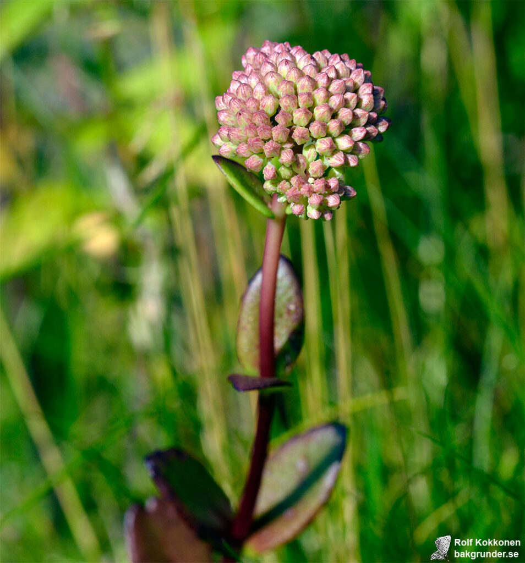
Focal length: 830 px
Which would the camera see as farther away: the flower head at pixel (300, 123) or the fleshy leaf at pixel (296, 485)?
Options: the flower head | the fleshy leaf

the fleshy leaf

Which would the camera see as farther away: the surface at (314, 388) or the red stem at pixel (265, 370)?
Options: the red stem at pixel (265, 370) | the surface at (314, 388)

the surface at (314, 388)

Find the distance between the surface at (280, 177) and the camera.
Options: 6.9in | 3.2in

6.9in

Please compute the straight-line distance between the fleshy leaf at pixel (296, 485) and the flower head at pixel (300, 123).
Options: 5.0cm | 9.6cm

9.6cm

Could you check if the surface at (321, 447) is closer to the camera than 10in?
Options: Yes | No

Yes

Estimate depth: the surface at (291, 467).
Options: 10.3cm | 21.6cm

21.6cm

